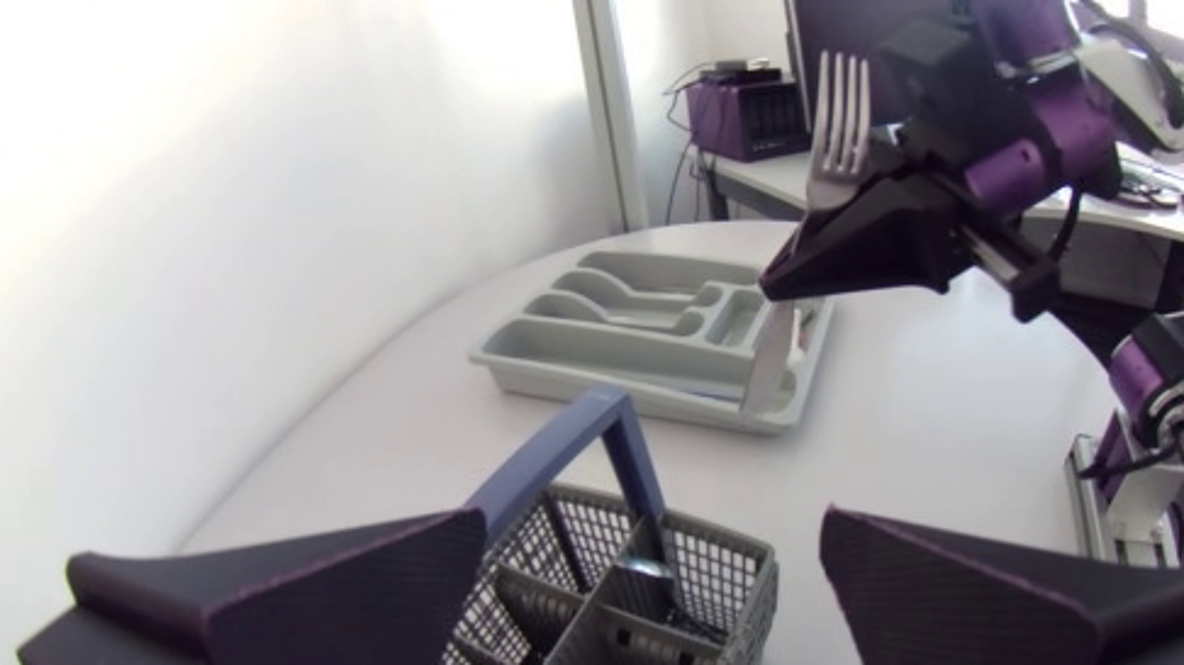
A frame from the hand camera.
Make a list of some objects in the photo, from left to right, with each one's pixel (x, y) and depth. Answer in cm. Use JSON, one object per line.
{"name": "gray cutlery tray", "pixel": [678, 334], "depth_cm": 62.8}
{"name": "purple box", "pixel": [763, 120], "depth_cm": 121.4}

